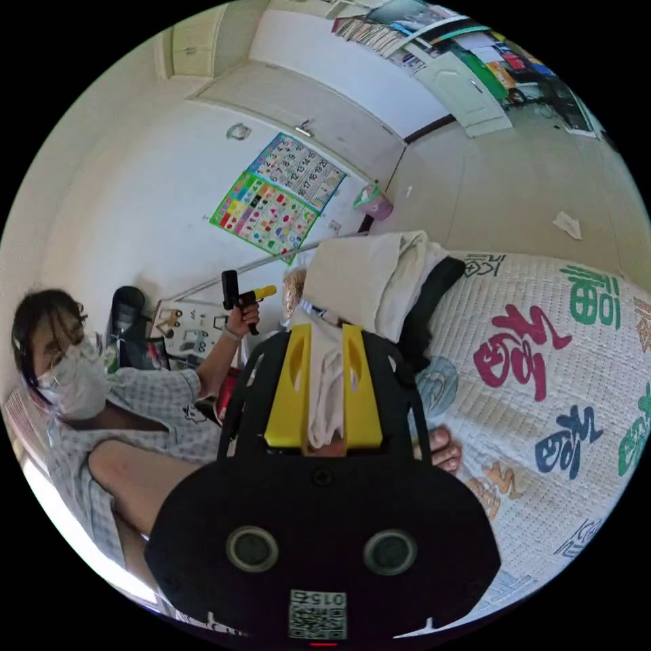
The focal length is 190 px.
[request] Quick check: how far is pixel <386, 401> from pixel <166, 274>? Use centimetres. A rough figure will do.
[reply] ~161 centimetres.
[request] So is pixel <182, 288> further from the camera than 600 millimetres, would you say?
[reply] Yes.
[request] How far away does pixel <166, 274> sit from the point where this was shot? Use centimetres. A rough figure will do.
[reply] ~108 centimetres.
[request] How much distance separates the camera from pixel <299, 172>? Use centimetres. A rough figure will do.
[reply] ~125 centimetres.
